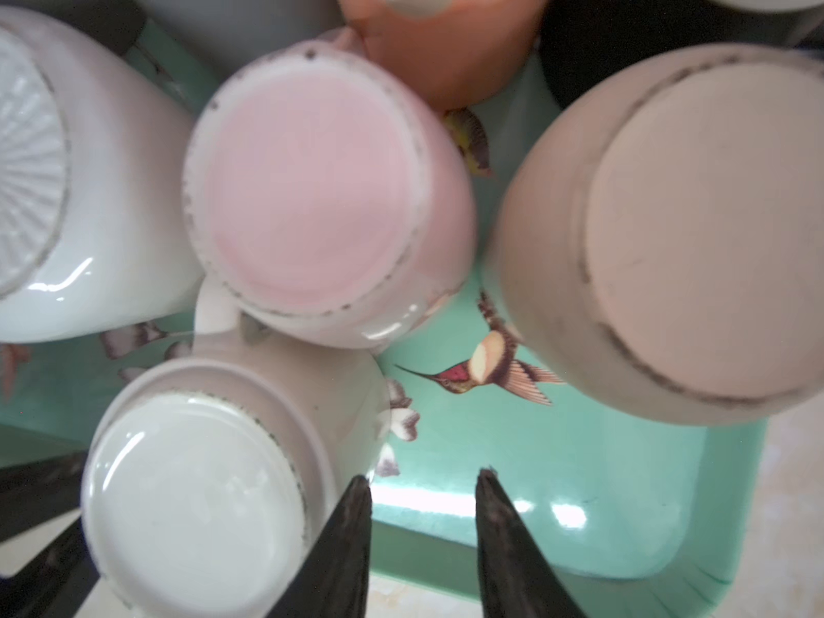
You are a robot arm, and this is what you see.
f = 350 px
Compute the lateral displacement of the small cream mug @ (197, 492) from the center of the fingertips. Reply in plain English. The lateral offset of the small cream mug @ (197, 492) from the gripper fingertips is 6.4 centimeters left.
